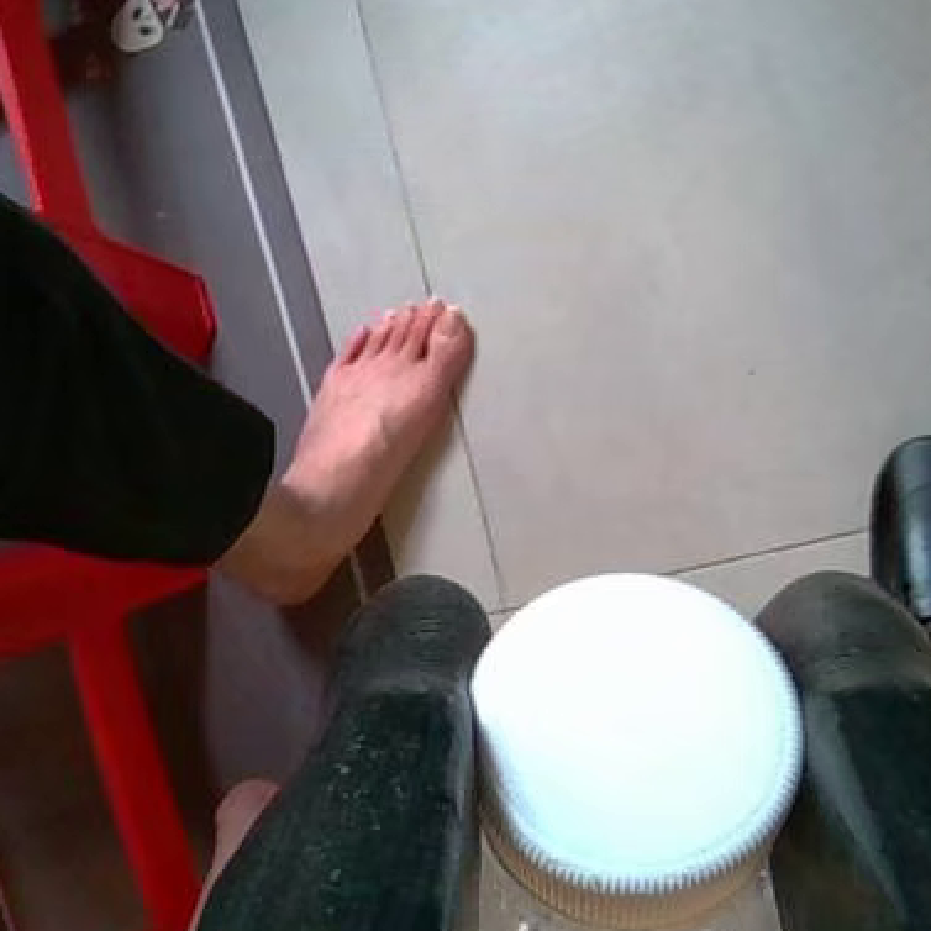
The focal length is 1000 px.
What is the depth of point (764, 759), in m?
0.08
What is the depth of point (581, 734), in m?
0.08
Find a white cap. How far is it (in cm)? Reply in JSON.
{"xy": [640, 714], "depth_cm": 7.9}
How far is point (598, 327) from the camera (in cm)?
67.2
